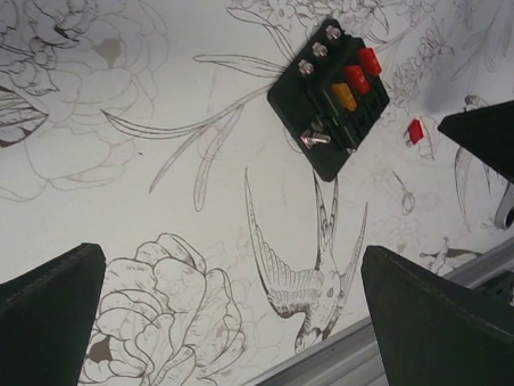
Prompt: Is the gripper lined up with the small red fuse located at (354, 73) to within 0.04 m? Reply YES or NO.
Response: NO

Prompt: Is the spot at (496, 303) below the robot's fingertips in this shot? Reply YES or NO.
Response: YES

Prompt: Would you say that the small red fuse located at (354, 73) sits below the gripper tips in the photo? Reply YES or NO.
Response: NO

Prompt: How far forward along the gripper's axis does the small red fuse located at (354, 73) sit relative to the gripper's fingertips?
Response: approx. 0.146 m

